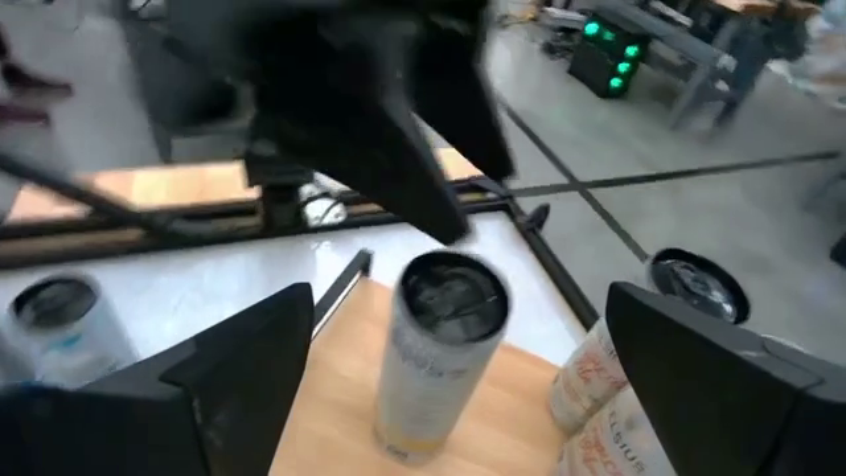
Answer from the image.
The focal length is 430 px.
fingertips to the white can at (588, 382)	0.22 meters
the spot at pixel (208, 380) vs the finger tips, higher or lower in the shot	lower
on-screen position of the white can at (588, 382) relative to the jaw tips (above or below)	below
